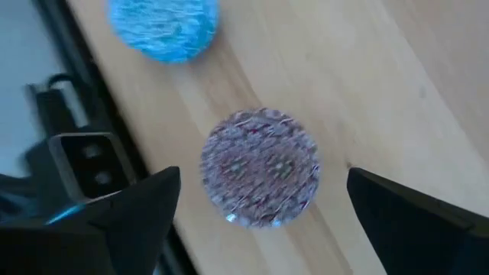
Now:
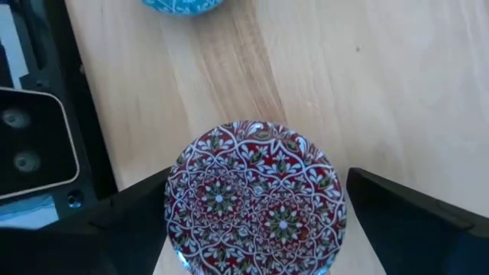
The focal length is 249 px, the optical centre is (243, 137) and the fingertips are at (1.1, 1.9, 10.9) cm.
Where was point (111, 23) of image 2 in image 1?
[135, 78]
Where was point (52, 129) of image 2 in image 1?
[111, 156]
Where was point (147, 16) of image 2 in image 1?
[159, 68]
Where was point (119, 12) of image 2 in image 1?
[139, 70]
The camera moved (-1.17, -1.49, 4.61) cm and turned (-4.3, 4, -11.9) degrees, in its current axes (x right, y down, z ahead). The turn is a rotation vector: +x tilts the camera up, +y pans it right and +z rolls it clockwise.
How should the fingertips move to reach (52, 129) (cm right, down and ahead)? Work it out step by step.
Match in image 1: (111, 156)
Lens distortion: small
With the camera's turn undone = (111, 156) rotated by (4.3, -4, 11.9) degrees = (89, 107)
Shift in x = 89 − 52 = 37 px
Pixels from centre = 89 − 243 = -154 px
Depth = (focal length × move right − pixels from centre × move ahead) ÷ shift = (249 × (-1.17) − (-154) × 4.61) ÷ 37 = (-291.33 − (-709.94)) ÷ 37 = 418.61 ÷ 37 = 11.3 cm
Right of the camera = (x − centre x) × depth ÷ focal length = (52 − 243) × 11.3 ÷ 249 = -8.7 cm
Down from the camera = (y − centre y) × depth ÷ focal length = (129 − 137) × 11.3 ÷ 249 = -0.4 cm
Offset = (right, down, depth) − fingertips = (-8.7, -0.4, 11.3) − (1.1, 1.9, 10.9) = (-9.8, -2.3, 0.4) cm
Would the fingertips close on that exact spot? no
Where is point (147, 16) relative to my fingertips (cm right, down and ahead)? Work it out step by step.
Match in image 1: (159, 68)
Lens distortion: small
With the camera's turn undone = (159, 68) rotated by (4.3, -4, 11.9) degrees = (156, 27)
Shift in y = 27 − 16 = 11 px
Pixels from centre = 27 − 137 = -110 px
Depth = (focal length × move down − pixels from centre × move ahead) ÷ shift = (249 × (-1.49) − (-110) × 4.61) ÷ 11 = (-371.01 − (-507.1)) ÷ 11 = 136.09 ÷ 11 = 12.4 cm
Right of the camera = (x − centre x) × depth ÷ focal length = (147 − 243) × 12.4 ÷ 249 = -4.8 cm
Down from the camera = (y − centre y) × depth ÷ focal length = (16 − 137) × 12.4 ÷ 249 = -6.0 cm
Offset = (right, down, depth) − fingertips = (-4.8, -6.0, 12.4) − (1.1, 1.9, 10.9) = (-5.9, -7.9, 1.5) cm
Would the fingertips close on that exact spot? no
